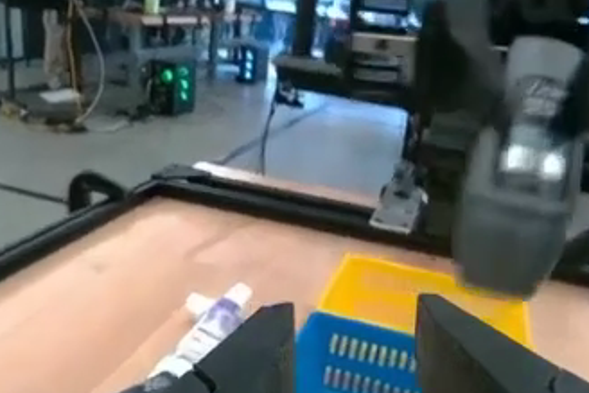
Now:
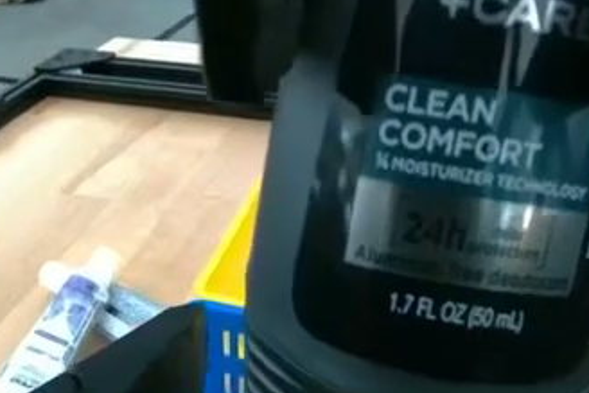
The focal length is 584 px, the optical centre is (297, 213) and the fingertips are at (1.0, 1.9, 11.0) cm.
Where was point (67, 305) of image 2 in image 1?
[219, 315]
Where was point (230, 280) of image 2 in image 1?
[332, 308]
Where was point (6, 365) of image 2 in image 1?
[175, 348]
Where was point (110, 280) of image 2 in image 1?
[244, 306]
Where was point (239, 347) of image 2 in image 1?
[342, 347]
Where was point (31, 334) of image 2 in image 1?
[193, 331]
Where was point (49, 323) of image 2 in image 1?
[207, 325]
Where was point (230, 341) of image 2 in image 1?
[336, 342]
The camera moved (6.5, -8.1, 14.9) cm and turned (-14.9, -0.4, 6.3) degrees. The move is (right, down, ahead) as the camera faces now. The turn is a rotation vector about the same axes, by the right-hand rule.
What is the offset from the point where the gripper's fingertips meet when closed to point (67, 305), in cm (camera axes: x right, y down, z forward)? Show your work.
Match in image 1: (219, 315)
Lens distortion: small
Corrected for the turn = (219, 315) rotated by (14.9, 0.4, -6.3) degrees = (227, 170)
Disparity in x = 227 − 67 = 160 px
Pixels from centre = 227 − 297 = -70 px
Depth = (focal length × move right − pixels from centre × move ahead) ÷ disparity = (584 × 6.5 − (-70) × 14.9) ÷ 160 = (3796 − (-1043)) ÷ 160 = 4839 ÷ 160 = 30.2 cm
Right of the camera = (x − centre x) × depth ÷ focal length = (67 − 297) × 30.2 ÷ 584 = -11.9 cm
Down from the camera = (y − centre y) × depth ÷ focal length = (305 − 213) × 30.2 ÷ 584 = 4.8 cm
Offset = (right, down, depth) − fingertips = (-11.9, 4.8, 30.2) − (1.0, 1.9, 11.0) = (-12.9, 2.9, 19.2) cm
Is that point where the fingertips would close? no
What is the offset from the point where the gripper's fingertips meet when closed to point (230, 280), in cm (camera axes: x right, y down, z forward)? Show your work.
Match in image 1: (332, 308)
Lens distortion: small
Corrected for the turn = (332, 308) rotated by (14.9, 0.4, -6.3) degrees = (338, 151)
Disparity in y = 151 − 280 = -129 px
Pixels from centre = 151 − 213 = -62 px
Depth = (focal length × move down − pixels from centre × move ahead) ÷ disparity = (584 × (-8.1) − (-62) × 14.9) ÷ (-129) = (-4730.4 − (-923.8)) ÷ (-129) = -3806.6 ÷ (-129) = 29.5 cm
Right of the camera = (x − centre x) × depth ÷ focal length = (230 − 297) × 29.5 ÷ 584 = -3.4 cm
Down from the camera = (y − centre y) × depth ÷ focal length = (280 − 213) × 29.5 ÷ 584 = 3.4 cm
Offset = (right, down, depth) − fingertips = (-3.4, 3.4, 29.5) − (1.0, 1.9, 11.0) = (-4.4, 1.5, 18.5) cm
Is that point where the fingertips would close? no
